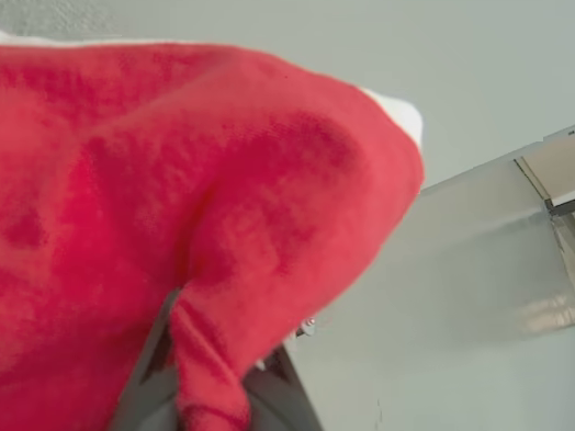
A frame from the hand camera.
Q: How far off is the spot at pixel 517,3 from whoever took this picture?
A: 655 millimetres
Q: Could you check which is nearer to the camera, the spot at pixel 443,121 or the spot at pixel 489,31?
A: The spot at pixel 489,31
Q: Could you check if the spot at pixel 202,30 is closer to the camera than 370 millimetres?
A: Nope
